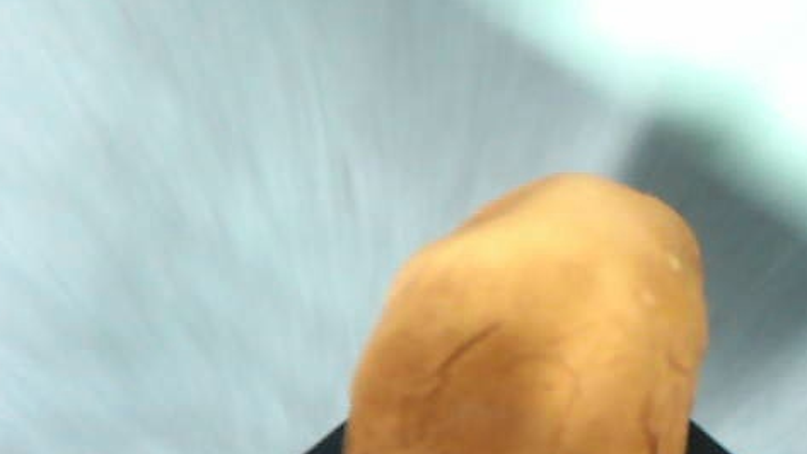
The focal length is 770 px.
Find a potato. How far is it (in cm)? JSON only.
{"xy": [526, 425], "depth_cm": 9.0}
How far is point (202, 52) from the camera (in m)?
0.210
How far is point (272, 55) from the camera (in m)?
0.206
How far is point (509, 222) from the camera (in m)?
0.101
